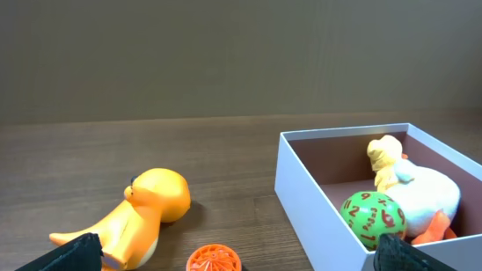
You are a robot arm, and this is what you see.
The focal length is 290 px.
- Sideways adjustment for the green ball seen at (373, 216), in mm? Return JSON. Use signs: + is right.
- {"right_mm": 131}
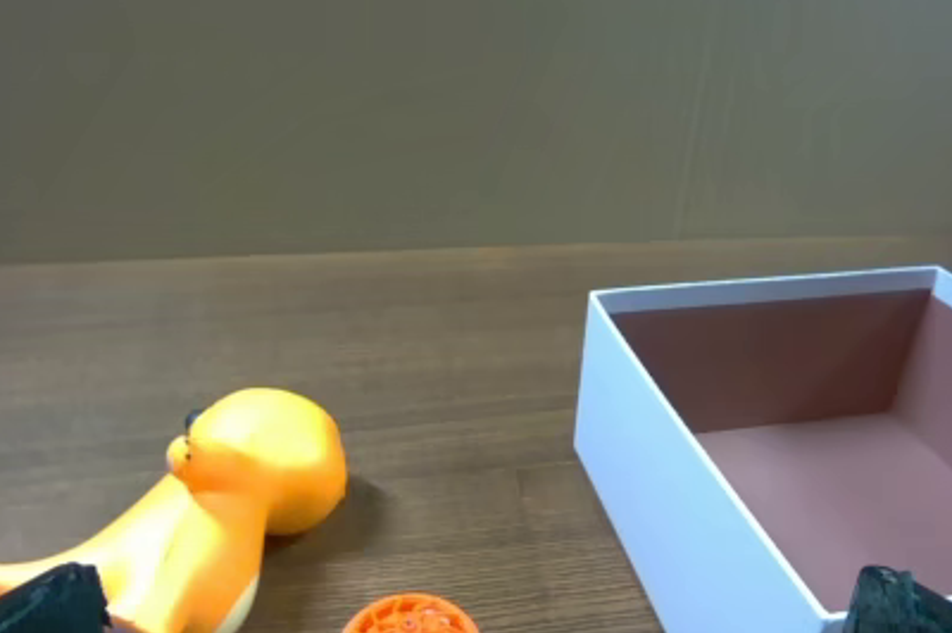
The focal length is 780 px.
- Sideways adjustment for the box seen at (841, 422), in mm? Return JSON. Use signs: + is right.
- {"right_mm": 201}
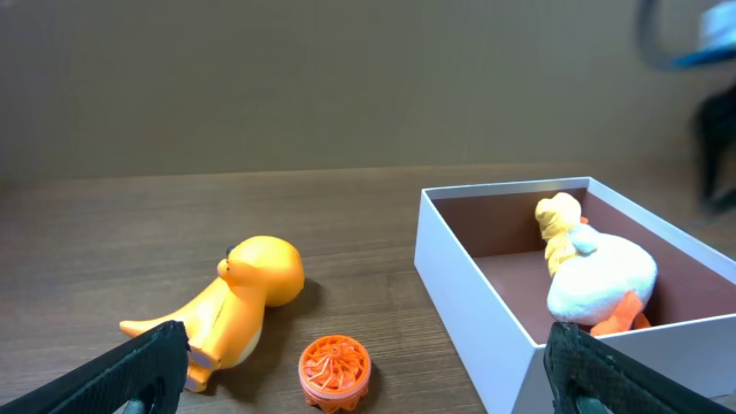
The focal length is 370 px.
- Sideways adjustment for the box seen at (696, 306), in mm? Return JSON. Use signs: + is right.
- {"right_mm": 260}
